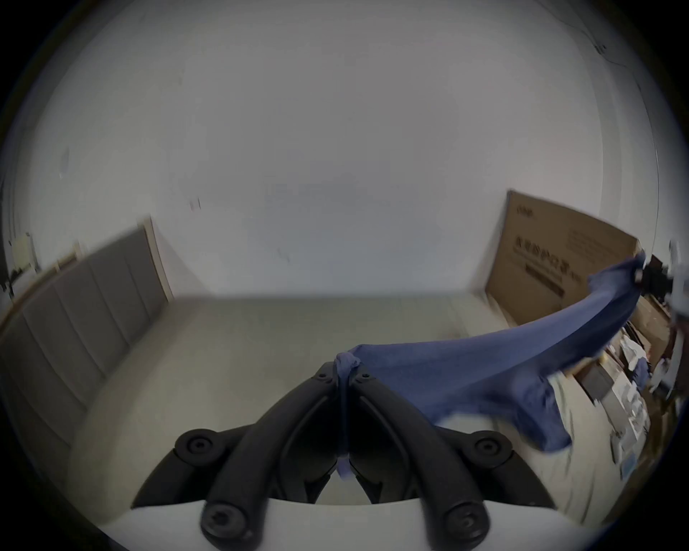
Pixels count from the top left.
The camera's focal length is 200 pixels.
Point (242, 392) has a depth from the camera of 388 millimeters.
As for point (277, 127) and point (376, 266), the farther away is point (376, 266).
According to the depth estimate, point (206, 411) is 320 millimeters from the camera.
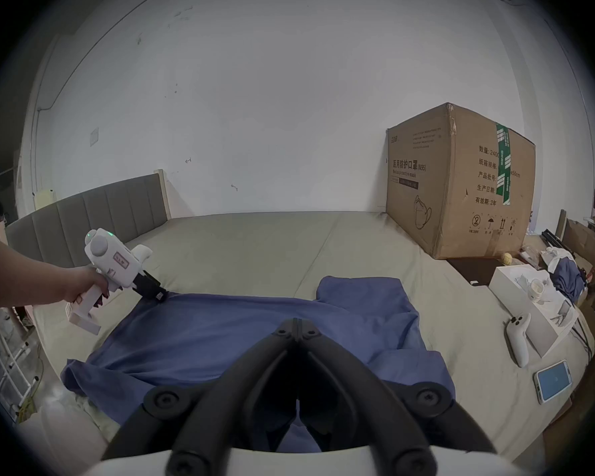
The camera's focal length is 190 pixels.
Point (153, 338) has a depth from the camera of 250 millimeters.
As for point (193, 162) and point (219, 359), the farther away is point (193, 162).
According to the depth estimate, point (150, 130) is 1007 millimeters from the camera.
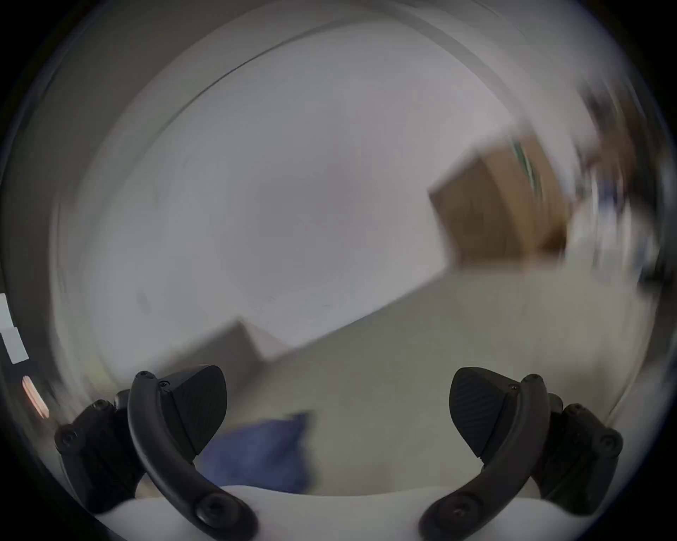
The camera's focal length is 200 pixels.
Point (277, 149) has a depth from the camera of 1186 millimeters.
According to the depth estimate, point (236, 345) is 1064 millimeters from the camera.
